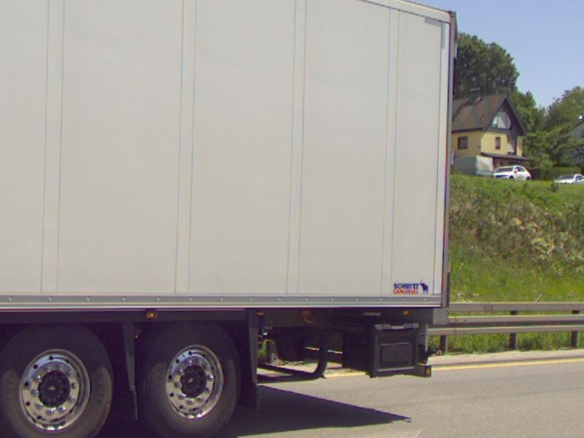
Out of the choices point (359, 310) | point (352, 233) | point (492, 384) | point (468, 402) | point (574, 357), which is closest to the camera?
point (352, 233)

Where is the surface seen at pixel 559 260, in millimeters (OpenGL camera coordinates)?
(10907, -1767, -37817)

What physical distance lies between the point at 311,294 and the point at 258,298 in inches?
23.5

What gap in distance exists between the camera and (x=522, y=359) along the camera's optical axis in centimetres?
1452

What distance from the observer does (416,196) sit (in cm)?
858

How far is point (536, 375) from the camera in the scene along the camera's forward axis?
40.9 feet

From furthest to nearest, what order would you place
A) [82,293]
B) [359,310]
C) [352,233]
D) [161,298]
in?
[359,310]
[352,233]
[161,298]
[82,293]

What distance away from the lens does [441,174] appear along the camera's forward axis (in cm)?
884

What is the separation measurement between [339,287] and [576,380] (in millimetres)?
5564

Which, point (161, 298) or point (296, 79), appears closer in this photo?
point (161, 298)

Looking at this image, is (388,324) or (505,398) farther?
(505,398)

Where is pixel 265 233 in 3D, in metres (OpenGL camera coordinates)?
(-0.24, -0.12, -7.27)

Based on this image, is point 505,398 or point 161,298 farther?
point 505,398

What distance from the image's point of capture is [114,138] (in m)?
6.21

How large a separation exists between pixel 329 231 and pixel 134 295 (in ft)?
7.15

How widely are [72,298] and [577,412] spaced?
5.74m

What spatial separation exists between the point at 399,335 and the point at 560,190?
46466 mm

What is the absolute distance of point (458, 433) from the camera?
25.2ft

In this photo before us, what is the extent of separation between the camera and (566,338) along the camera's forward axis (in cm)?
1814

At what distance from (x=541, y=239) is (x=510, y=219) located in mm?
1690

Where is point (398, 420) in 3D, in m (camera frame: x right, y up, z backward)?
(0.99, -1.87, -8.20)

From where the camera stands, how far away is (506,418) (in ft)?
28.8

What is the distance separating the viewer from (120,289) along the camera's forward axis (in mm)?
6311
